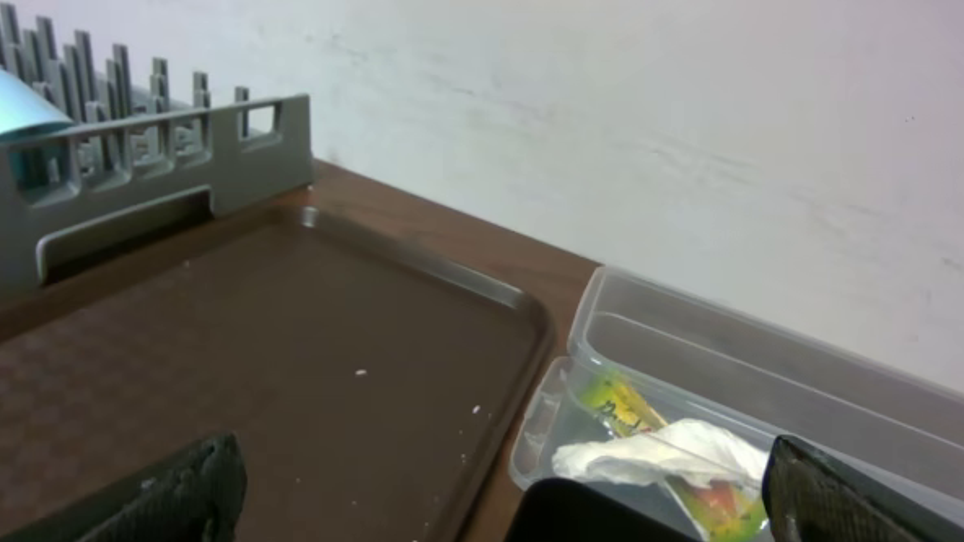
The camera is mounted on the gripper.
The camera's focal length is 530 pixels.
(1) Would the brown tray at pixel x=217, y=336 remain out ahead of the end effector after it moves 10 cm forward?
Solution: yes
(2) Which way to the brown tray from the tool tip, left or right? Answer in a sentence.
Solution: To center on the brown tray, the arm must translate left.
